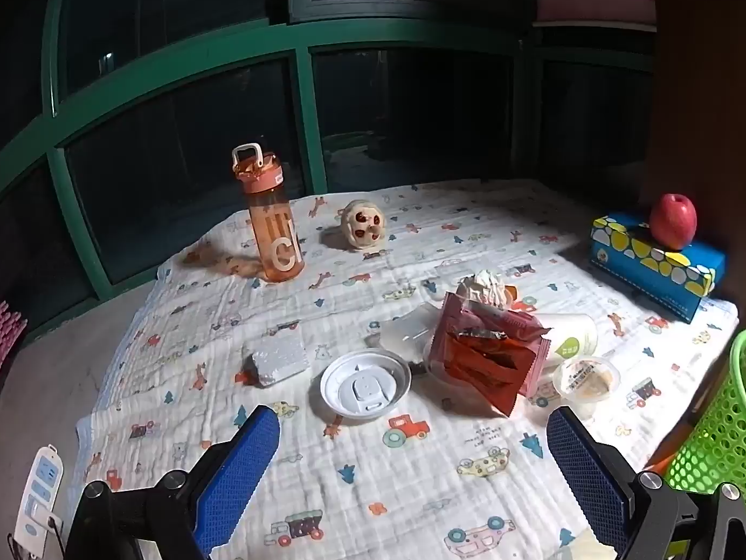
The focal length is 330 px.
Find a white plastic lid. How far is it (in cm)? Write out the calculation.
Location: (365, 382)
Endpoints: (320, 398), (410, 371)
Size in the image = √((410 - 320)² + (398 - 371)²) = 94 px
Physical size ≈ 10.0 cm
Depth = focal length · physical size / size in the image = 330 · 10.0 / 94 = 35.1 cm
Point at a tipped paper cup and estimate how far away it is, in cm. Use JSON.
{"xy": [570, 336], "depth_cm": 31.8}
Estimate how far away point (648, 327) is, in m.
0.382
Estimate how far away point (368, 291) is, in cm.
49.8
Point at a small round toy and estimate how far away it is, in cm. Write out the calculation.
Location: (363, 226)
Endpoints: (362, 200), (362, 250)
Size in the image = 250 - 200 = 50 px
Physical size ≈ 9.1 cm
Depth = focal length · physical size / size in the image = 330 · 9.1 / 50 = 60.1 cm
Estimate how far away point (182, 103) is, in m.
0.460
